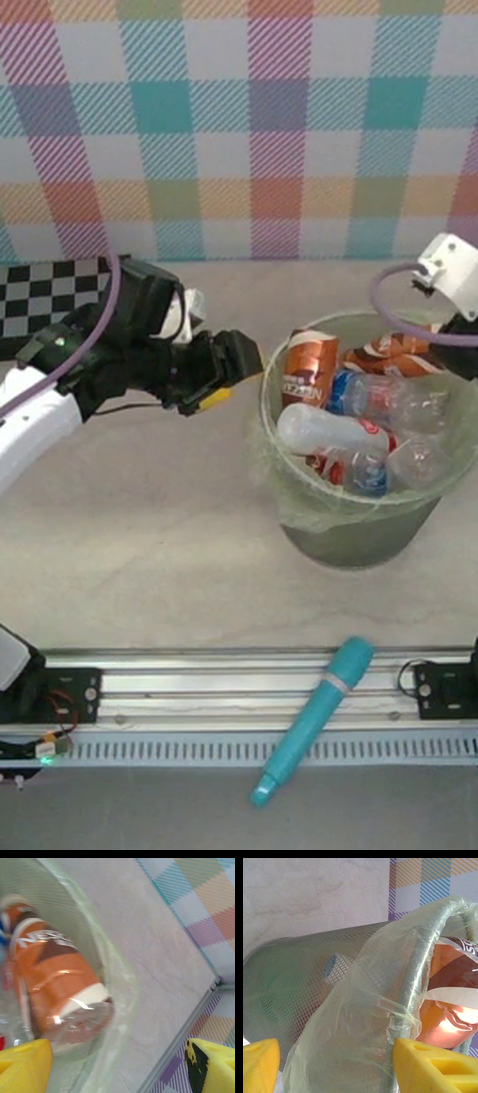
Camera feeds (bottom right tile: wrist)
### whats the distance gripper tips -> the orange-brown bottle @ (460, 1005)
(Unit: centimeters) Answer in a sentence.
The fingertips are 7.2 centimeters from the orange-brown bottle @ (460, 1005).

